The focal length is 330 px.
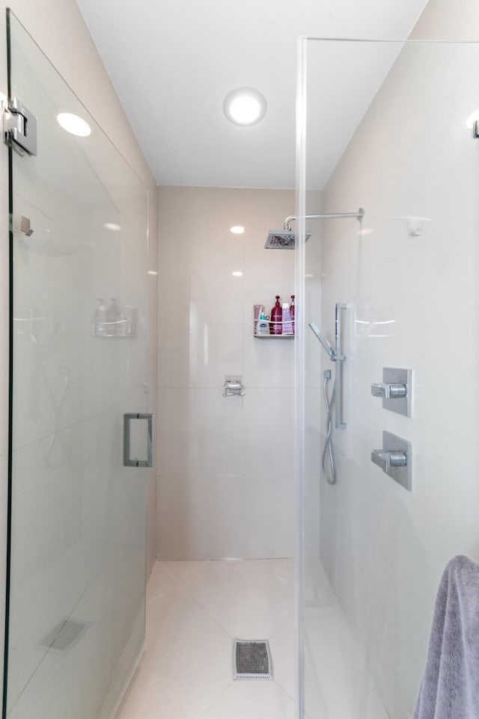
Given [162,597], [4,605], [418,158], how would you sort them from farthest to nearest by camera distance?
[162,597] → [418,158] → [4,605]

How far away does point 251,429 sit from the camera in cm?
217

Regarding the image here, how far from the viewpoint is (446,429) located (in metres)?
0.83

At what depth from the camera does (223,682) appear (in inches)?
51.6

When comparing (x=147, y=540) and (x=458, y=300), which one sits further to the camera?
(x=147, y=540)

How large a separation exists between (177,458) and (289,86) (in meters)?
2.04

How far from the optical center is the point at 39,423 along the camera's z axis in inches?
31.6

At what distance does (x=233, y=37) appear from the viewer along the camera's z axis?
115 centimetres

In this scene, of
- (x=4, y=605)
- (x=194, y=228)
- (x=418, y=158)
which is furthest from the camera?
(x=194, y=228)

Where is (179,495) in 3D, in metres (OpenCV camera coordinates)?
(-0.39, 0.90, 2.15)

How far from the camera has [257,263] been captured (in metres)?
2.16

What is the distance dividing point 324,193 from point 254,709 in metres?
1.81

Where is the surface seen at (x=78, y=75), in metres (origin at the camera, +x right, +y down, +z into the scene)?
(-0.53, -0.94, 1.08)

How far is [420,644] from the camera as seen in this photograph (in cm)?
82

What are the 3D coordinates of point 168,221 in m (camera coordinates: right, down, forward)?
(-0.46, -0.91, 2.15)

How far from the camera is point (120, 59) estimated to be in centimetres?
125

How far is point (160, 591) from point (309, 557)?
4.35 ft

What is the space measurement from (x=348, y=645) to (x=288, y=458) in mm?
1237

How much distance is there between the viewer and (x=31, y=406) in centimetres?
77

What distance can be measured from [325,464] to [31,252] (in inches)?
37.8

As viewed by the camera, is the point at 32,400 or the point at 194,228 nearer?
the point at 32,400

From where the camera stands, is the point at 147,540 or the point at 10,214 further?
the point at 147,540

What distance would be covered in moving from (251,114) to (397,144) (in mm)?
862
